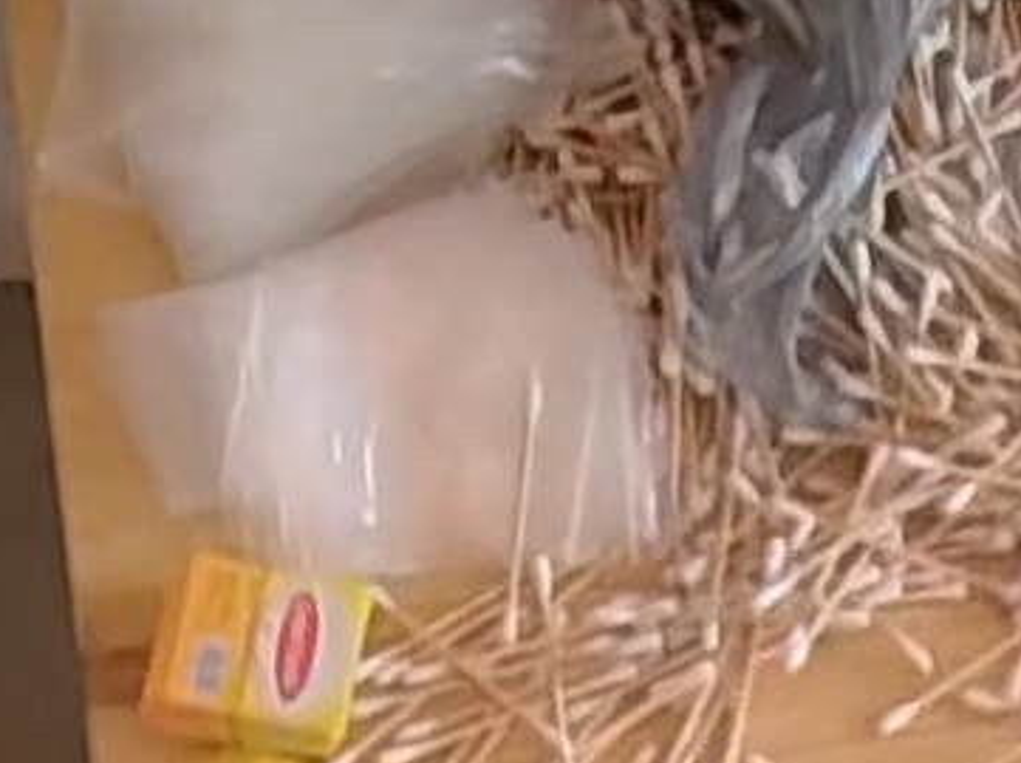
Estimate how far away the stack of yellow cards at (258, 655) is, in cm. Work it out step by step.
Opposite edges: (156, 633), (358, 676)
Physical span ≈ 5.2 cm
Span in pixels = √((358 − 156)² + (676 − 633)²) = 207 px
Focal length ≈ 2040 px
Distance = focal length × physical span ÷ span in pixels = 2040 × 5.2 ÷ 207 = 51.2 cm
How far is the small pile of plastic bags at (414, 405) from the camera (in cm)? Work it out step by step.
Opposite edges: (112, 380), (652, 380)
Physical span ≈ 14.5 cm
Span in pixels = 652 − 112 = 540 px
Distance = focal length × physical span ÷ span in pixels = 2040 × 14.5 ÷ 540 = 54.8 cm
